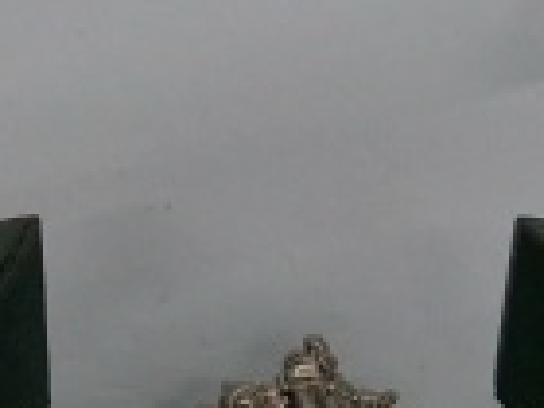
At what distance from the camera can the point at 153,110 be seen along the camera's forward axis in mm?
146

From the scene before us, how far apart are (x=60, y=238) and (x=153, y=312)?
2.0cm

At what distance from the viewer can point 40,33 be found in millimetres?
150

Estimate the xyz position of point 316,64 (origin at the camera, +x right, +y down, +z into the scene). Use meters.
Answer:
(0.008, -0.025, 0.153)

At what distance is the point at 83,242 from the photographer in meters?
0.14

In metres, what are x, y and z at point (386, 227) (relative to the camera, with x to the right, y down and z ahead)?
(0.019, 0.004, 0.141)

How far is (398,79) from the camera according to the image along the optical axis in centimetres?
15.4

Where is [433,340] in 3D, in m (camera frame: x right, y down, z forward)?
(0.025, 0.022, 0.134)

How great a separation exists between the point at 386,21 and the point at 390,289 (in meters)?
0.05

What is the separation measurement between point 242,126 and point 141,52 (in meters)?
0.02

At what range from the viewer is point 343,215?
141 mm

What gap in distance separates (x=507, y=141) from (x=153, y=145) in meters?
0.06

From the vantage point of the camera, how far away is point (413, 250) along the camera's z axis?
0.14m

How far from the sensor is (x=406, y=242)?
0.14 meters

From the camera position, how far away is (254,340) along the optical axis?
131 millimetres

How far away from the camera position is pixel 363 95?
152 mm
